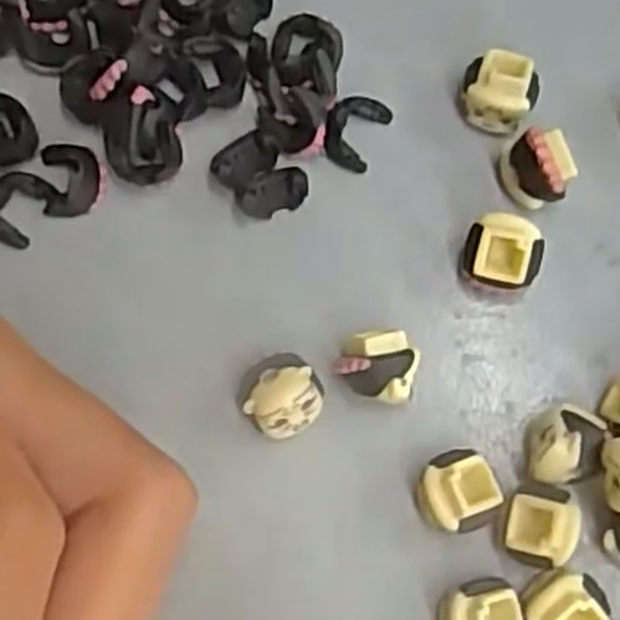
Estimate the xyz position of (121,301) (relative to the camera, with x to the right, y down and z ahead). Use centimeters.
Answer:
(-4.0, -0.2, 20.9)

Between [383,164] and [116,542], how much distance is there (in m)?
0.106

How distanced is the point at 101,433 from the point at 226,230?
0.236ft

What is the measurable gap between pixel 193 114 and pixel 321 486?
8.5cm

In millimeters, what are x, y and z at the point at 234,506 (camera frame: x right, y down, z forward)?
(-16, 41, 194)

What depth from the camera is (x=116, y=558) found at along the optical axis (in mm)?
141

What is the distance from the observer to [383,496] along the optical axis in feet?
0.637

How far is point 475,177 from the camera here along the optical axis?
20.9 centimetres

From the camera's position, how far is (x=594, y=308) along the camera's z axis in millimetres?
200

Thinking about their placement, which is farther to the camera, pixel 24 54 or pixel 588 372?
pixel 24 54

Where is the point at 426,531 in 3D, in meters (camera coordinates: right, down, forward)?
(0.024, 0.046, 0.192)

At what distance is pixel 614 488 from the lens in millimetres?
173

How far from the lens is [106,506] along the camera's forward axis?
0.144 m

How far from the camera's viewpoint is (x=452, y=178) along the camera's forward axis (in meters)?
0.209

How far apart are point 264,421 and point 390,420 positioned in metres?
0.028

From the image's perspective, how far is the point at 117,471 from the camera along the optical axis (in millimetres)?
147

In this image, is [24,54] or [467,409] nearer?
[467,409]

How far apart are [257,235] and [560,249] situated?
0.066 metres

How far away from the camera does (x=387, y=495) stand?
0.194 m

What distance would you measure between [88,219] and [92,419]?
7.1cm
